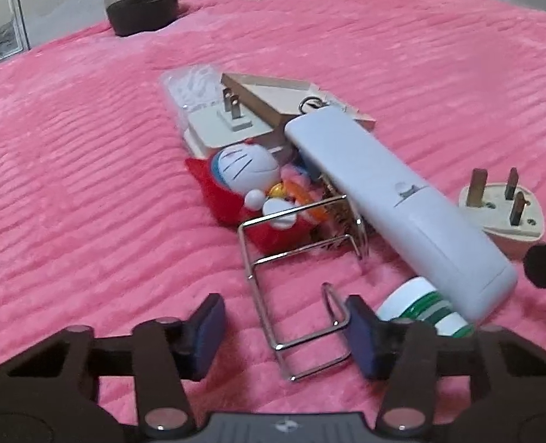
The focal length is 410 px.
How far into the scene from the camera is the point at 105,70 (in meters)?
0.431

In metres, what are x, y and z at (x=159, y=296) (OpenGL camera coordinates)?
(-0.054, -0.036, -0.187)

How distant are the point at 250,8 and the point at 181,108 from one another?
0.395m

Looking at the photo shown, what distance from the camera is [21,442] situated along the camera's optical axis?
50mm

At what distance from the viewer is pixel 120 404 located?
0.472 ft

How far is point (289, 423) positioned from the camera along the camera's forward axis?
6.2cm

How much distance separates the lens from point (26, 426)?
53mm

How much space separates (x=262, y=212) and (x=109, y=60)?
1.287 ft

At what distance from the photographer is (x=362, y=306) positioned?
0.424 ft

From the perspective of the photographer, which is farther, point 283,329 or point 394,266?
point 394,266

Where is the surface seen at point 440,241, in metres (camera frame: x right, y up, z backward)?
(0.072, -0.009, -0.165)

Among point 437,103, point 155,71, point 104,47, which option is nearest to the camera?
point 437,103

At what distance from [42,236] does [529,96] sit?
0.423 meters

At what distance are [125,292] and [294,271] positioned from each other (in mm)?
85

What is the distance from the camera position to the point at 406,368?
79 millimetres

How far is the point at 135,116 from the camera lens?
0.326 m

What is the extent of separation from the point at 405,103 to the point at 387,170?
154mm

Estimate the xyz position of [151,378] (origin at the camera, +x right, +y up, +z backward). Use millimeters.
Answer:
(-25, -32, -77)

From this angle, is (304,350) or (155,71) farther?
(155,71)

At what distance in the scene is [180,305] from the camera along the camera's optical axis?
0.182 m

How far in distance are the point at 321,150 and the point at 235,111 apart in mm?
78

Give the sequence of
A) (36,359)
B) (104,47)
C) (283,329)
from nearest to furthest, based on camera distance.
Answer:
(36,359), (283,329), (104,47)

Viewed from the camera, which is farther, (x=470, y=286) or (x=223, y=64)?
(x=223, y=64)
